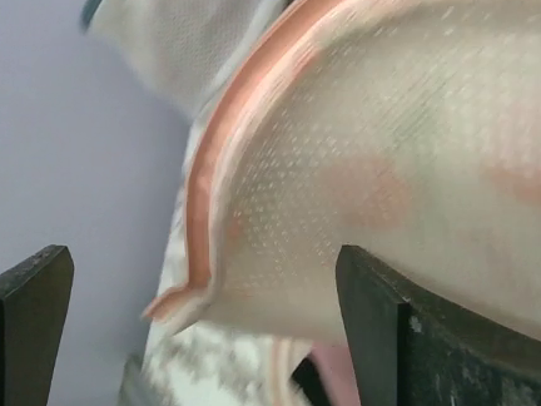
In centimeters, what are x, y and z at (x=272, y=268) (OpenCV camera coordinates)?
(0.0, 1.9, 15.9)

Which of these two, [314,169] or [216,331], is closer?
[314,169]

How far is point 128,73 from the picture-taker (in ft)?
1.926

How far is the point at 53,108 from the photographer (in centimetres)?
55.4

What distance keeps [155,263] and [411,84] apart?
21.44 inches

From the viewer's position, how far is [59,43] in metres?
0.548

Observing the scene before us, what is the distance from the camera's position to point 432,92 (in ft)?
0.413

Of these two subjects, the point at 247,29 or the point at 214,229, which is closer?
the point at 214,229

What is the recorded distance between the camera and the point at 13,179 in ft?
1.784

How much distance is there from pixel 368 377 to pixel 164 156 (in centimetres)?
52.8

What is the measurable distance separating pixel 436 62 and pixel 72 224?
1.732 ft

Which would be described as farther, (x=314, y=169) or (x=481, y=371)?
(x=314, y=169)

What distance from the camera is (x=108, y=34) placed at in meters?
0.437

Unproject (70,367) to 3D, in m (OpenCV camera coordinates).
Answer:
(-0.231, 0.190, 0.611)

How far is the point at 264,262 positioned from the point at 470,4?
0.084 meters

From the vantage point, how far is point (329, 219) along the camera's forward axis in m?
0.151

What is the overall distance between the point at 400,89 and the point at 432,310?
52 millimetres

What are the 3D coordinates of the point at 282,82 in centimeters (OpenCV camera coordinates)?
(0.2, -2.7, 12.0)

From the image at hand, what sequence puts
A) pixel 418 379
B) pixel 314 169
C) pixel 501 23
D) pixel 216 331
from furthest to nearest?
pixel 216 331 → pixel 314 169 → pixel 501 23 → pixel 418 379

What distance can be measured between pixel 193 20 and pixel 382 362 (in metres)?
0.350

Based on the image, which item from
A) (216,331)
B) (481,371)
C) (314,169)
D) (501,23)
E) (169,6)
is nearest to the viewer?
(481,371)

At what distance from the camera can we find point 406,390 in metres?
0.099

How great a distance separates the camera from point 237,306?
16.6 cm
